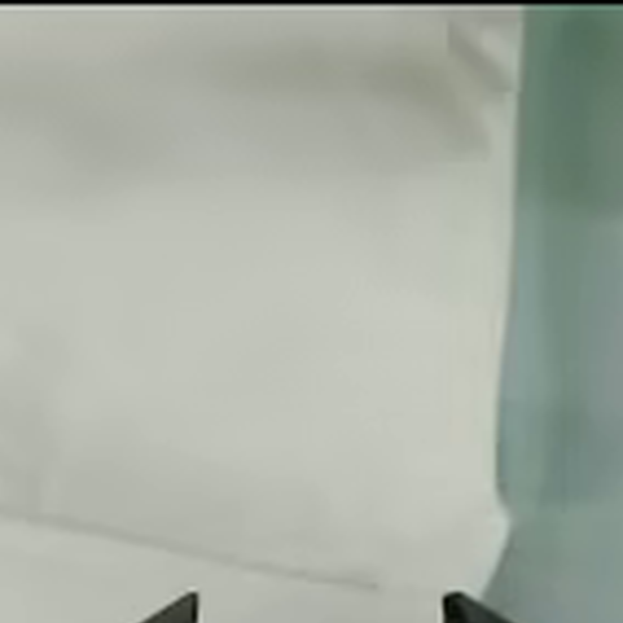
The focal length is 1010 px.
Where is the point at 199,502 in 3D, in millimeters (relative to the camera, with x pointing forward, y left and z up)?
(243, 27, -47)

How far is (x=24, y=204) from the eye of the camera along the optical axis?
0.219m

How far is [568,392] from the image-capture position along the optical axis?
0.188 m

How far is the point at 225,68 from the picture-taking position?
0.185m

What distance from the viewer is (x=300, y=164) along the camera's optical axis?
18.7cm

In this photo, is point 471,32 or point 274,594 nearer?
point 471,32

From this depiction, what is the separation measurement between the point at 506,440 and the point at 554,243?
0.043 metres

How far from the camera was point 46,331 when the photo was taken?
0.236 metres

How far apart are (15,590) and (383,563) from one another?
13.1 centimetres

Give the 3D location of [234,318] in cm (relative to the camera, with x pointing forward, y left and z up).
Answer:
(21.1, 1.6, -0.1)

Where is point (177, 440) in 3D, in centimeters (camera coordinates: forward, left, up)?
(23.5, 3.2, -3.0)

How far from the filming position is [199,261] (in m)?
0.207

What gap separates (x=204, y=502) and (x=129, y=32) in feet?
0.360

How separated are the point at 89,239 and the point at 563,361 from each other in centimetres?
10.2

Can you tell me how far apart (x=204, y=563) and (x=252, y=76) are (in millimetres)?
129

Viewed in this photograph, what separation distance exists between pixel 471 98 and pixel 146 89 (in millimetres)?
61

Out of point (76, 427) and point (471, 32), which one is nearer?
point (471, 32)

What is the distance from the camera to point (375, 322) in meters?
0.197

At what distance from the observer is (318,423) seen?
21.5cm

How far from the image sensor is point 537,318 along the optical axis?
0.183 metres
